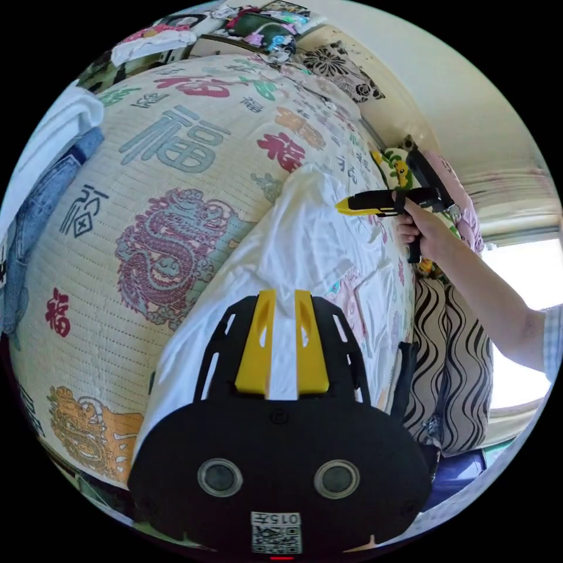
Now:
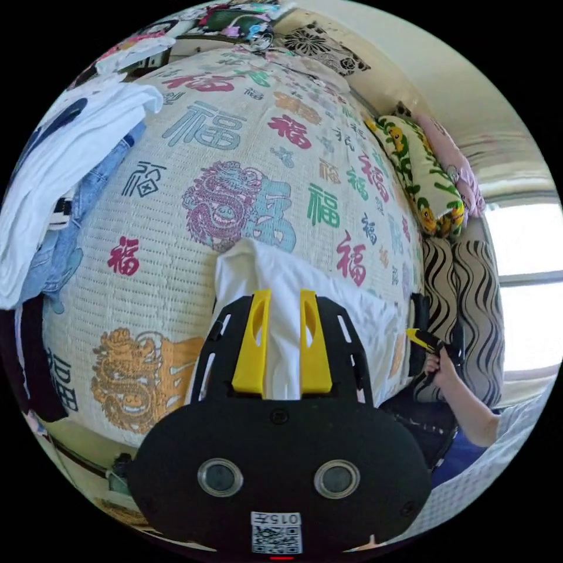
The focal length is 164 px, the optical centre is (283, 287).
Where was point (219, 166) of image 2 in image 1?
[173, 196]
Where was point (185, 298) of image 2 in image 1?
[118, 372]
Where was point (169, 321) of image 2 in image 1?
[106, 391]
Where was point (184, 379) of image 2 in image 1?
[128, 445]
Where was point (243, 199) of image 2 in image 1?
[195, 248]
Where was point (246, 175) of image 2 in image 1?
[207, 210]
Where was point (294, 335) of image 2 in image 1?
hidden
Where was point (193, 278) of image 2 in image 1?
[124, 352]
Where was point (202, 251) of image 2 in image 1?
[134, 320]
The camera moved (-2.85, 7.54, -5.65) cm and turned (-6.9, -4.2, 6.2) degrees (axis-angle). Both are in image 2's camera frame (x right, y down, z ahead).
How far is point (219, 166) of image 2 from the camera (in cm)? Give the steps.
In image 1: (173, 196)
Lens distortion: too large to triangulate
Depth by eye: about 19.4 cm
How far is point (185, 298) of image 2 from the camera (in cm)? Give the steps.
In image 1: (118, 372)
Lens distortion: too large to triangulate
Depth by eye: about 17.5 cm
